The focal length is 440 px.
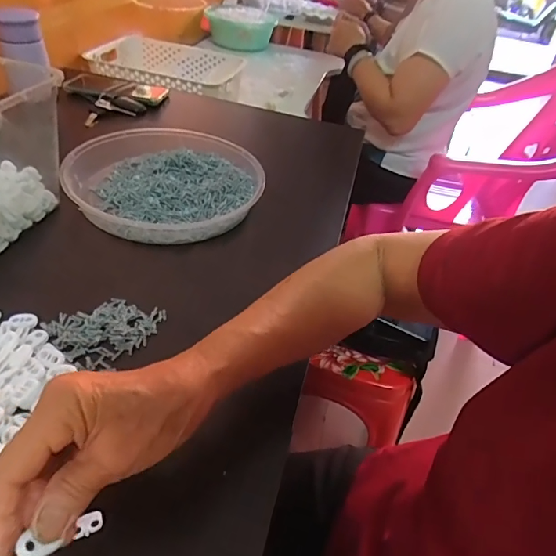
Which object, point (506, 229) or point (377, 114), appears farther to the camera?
point (377, 114)

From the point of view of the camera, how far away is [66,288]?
0.449 metres

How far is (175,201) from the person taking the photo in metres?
0.534

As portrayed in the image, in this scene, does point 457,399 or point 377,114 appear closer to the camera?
point 457,399

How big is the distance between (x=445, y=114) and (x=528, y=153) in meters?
0.464

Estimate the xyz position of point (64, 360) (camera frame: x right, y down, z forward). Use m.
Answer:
(-0.169, 0.065, 0.349)

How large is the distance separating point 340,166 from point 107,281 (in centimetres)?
50.3

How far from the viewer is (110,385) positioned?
22.9 cm

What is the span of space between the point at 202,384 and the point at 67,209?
1.156ft

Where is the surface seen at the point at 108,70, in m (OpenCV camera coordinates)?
(-0.346, -0.425, 0.902)

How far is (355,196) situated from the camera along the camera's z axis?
1.229 m

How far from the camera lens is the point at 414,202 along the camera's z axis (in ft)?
3.823

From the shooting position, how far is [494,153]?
2.332m

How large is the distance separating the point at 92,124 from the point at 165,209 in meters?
0.274

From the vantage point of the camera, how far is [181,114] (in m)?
0.800

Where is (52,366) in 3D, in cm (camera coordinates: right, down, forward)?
(-17.5, 6.9, 34.4)

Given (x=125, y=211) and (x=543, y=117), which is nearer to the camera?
(x=125, y=211)

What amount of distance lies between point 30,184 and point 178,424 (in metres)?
0.382

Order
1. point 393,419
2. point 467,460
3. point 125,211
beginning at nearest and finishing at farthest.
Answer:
1. point 467,460
2. point 125,211
3. point 393,419

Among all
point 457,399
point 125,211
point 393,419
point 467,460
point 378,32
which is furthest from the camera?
point 378,32

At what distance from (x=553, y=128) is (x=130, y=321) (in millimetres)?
1420

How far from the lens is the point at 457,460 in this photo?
0.284 m

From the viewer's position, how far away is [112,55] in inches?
39.76
